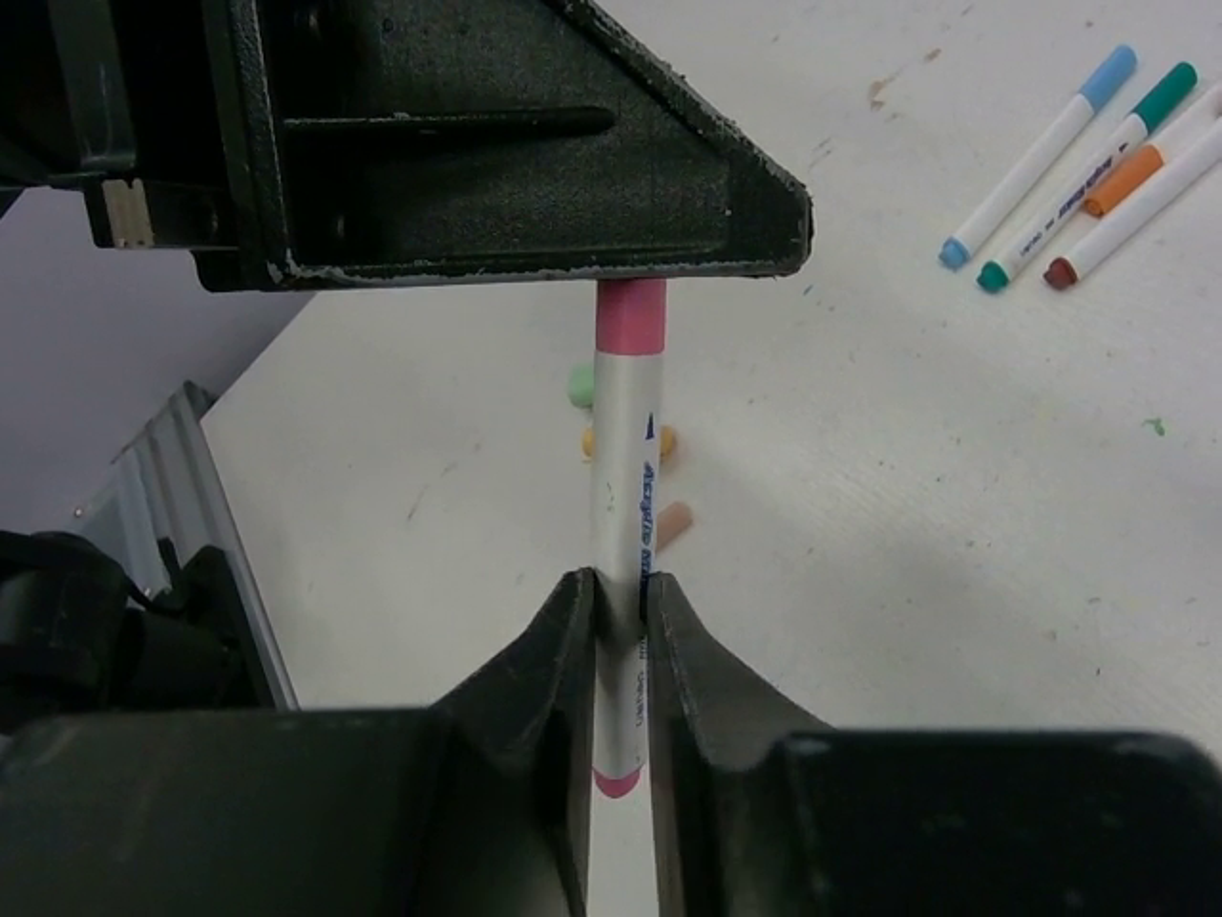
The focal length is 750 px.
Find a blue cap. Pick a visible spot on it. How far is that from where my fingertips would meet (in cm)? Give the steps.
Where the fingertips would meet: at (619, 560), depth: about 14.9 cm
Blue cap: at (1117, 67), depth: about 32.7 cm
Ahead = object depth - fingertip depth = 32.7 - 14.9 = 17.8 cm
Right of the fingertips: about 21.8 cm
Down from the fingertips: about -19.5 cm
Straight-line distance = sqrt(ahead^2 + right^2 + down^2) = sqrt(17.8^2 + 21.8^2 + (-19.5)^2) = 34.2 cm
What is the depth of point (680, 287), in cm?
40.8
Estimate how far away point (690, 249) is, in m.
0.114
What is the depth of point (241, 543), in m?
0.507
